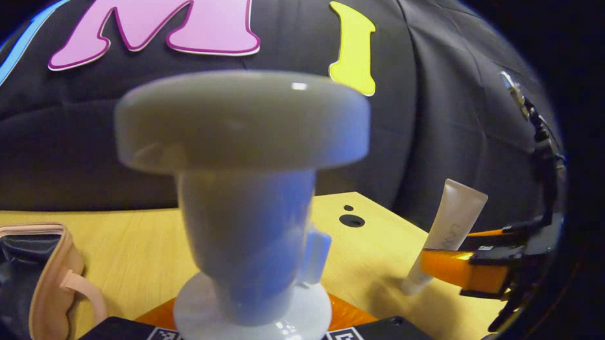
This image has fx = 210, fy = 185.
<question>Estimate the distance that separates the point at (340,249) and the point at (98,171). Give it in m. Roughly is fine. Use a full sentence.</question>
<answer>The Euclidean distance from the point at (340,249) to the point at (98,171) measures 0.45 meters.</answer>
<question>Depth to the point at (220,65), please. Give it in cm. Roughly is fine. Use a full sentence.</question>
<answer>Relative to the camera, the point at (220,65) sits at a depth of 28 centimeters.</answer>
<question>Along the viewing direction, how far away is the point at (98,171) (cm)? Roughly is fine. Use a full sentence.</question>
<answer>Along the camera's viewing axis, the point at (98,171) is 24 centimeters out.</answer>
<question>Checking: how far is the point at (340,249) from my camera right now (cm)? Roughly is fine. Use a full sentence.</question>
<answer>The depth of the point at (340,249) is 32 centimeters.</answer>
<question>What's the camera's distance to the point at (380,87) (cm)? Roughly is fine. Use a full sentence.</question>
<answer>From where the picture was taken, the point at (380,87) is about 49 centimeters away.</answer>
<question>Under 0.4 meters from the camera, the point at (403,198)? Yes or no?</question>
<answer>No</answer>
